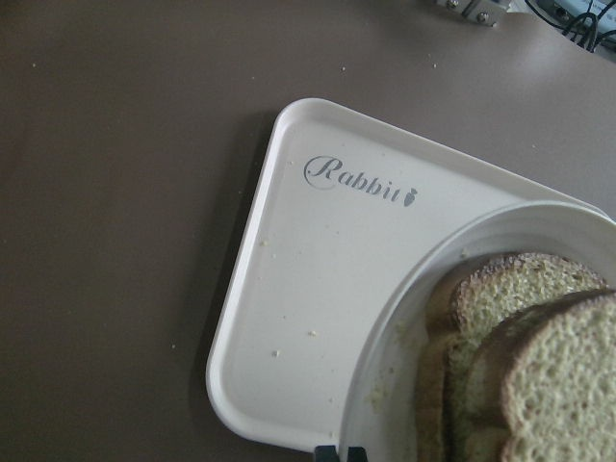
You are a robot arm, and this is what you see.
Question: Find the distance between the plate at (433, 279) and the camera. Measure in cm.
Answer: I'd say 17.7 cm.

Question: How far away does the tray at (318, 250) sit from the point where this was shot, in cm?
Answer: 29.6 cm, roughly.

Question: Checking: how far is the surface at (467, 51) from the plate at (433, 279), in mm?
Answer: Roughly 307 mm.

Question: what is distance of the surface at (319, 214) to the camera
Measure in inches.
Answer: About 12.0 in.

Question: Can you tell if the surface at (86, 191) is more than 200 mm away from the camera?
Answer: Yep

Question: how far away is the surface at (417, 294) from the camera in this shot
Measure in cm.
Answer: About 17.5 cm from the camera.

